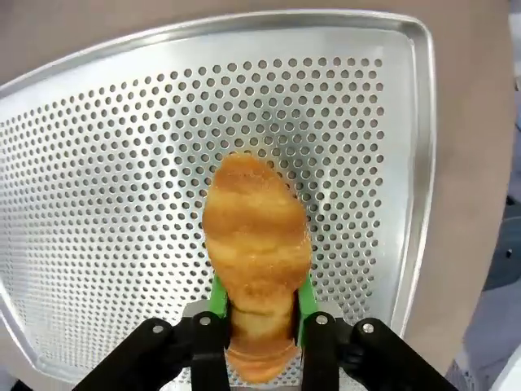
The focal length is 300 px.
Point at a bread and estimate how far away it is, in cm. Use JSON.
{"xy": [254, 220], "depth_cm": 11.4}
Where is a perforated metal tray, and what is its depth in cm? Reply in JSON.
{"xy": [118, 132], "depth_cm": 16.3}
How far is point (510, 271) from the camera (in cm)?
73.0
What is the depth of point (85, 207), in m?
0.179
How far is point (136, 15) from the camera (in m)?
0.138
